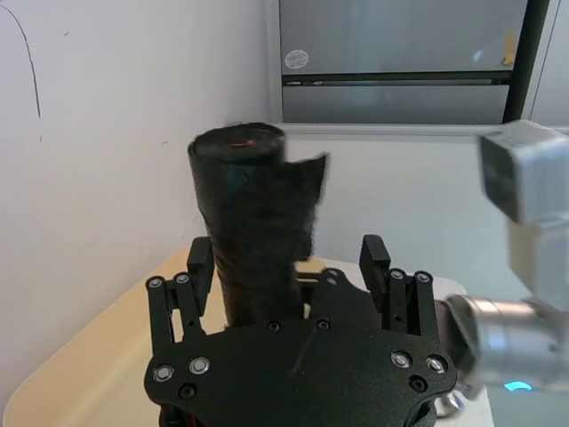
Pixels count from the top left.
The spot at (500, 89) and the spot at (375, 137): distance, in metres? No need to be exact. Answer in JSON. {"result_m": 0.48}
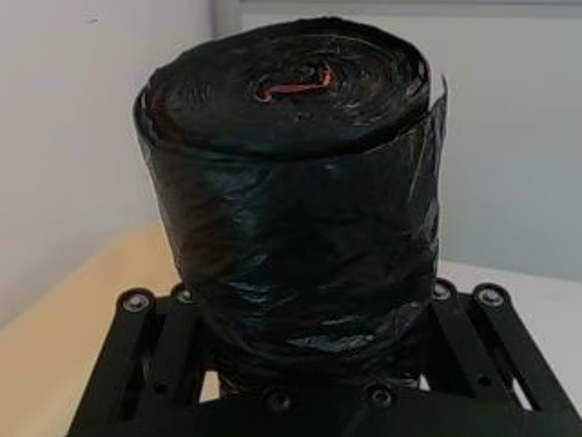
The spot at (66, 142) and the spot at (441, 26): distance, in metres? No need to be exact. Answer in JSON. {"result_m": 0.39}
